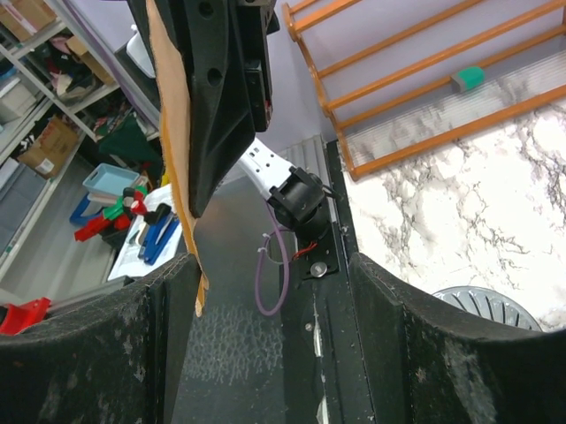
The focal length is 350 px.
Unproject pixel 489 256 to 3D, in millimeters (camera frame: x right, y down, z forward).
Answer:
(291, 60, 491)

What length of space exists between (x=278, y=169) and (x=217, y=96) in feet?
1.175

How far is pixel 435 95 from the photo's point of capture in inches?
29.29

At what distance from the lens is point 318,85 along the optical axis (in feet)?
2.145

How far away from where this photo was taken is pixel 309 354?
0.522 metres

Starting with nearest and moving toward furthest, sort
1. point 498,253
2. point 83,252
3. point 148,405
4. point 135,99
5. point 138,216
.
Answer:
point 148,405, point 498,253, point 135,99, point 138,216, point 83,252

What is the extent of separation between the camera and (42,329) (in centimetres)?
6.9

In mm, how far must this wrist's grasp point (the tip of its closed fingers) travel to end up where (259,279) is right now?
519

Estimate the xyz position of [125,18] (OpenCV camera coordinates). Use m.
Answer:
(-0.294, -0.360, 0.628)

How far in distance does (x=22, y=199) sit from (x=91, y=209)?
66.2 cm

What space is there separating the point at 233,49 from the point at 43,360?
0.184 metres

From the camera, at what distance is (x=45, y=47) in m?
2.047

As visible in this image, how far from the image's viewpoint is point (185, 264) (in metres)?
0.128

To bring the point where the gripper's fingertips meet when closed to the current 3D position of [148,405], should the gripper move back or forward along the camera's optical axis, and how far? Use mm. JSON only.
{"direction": "back", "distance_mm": 55}

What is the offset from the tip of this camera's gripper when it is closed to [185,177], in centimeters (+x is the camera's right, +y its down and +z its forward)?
(-5.1, -4.1, 4.6)

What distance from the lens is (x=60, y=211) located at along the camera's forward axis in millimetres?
2535

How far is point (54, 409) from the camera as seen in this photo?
6.0 centimetres

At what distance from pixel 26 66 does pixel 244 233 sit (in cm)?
222.2

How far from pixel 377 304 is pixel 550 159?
23.52 inches

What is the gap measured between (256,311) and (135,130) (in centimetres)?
217.2

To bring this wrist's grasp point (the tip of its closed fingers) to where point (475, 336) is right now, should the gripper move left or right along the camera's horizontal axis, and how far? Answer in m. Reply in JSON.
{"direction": "right", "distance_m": 0.038}

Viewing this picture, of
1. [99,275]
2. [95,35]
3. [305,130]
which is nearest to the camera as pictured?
[95,35]

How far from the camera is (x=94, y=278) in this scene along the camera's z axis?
7.655ft

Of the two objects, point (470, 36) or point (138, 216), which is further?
point (138, 216)

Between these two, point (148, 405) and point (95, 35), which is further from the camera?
point (95, 35)

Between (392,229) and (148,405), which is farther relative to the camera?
(392,229)

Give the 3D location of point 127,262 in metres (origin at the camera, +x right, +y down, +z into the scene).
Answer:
(-0.397, 0.122, 0.868)
